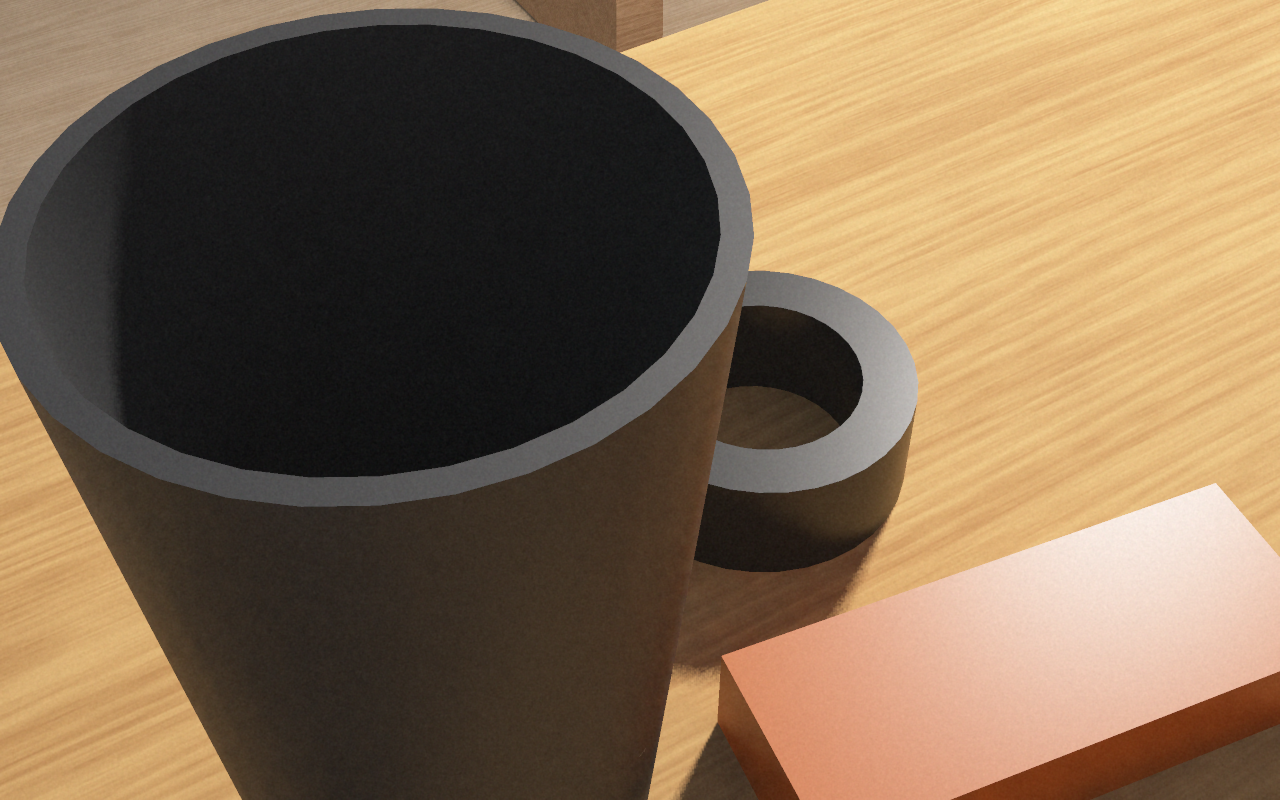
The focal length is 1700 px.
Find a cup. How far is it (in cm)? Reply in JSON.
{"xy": [382, 335], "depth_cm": 20.1}
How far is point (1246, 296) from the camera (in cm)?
30.9
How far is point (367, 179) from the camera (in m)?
0.187
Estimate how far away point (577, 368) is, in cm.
19.9
